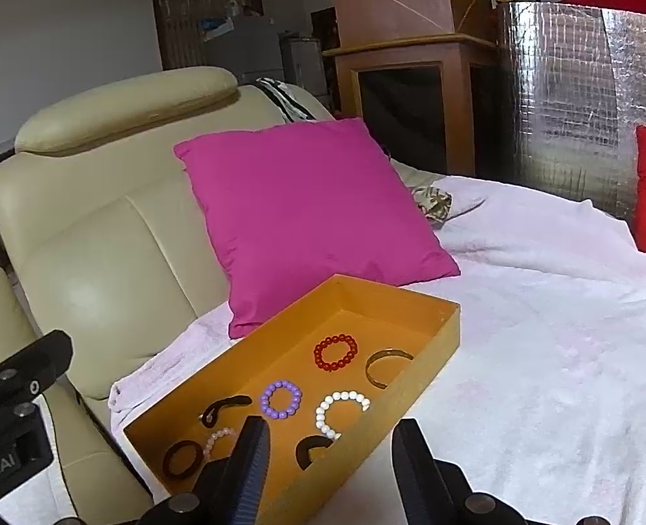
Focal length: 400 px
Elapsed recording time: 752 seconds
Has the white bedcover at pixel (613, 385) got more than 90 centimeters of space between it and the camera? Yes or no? No
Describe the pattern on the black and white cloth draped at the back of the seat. Black and white stripes
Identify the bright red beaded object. It is a beaded bracelet.
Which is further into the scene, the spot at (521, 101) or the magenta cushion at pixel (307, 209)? It's the spot at (521, 101).
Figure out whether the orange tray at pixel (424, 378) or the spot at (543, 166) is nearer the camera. I'd say the orange tray at pixel (424, 378).
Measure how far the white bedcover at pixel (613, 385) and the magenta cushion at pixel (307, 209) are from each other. Estimated: 49.5 centimeters.
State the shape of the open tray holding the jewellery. The tray is rectangular.
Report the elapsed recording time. 752 seconds
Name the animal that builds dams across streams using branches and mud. The beaver
